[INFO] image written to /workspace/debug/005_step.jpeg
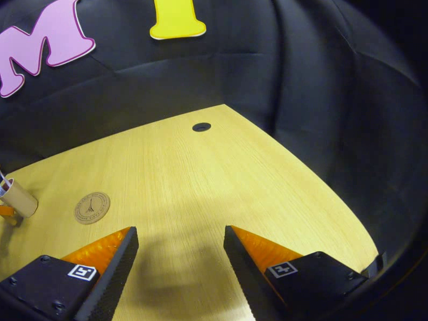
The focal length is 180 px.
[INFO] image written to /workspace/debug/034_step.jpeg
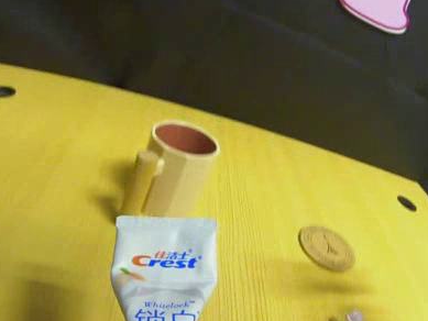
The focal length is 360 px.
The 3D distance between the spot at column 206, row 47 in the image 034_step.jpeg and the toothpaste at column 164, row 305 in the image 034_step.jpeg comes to 54.3 centimetres.
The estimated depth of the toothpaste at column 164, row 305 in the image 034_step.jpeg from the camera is 12.8 centimetres.
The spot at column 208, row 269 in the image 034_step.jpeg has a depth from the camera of 14.0 centimetres.
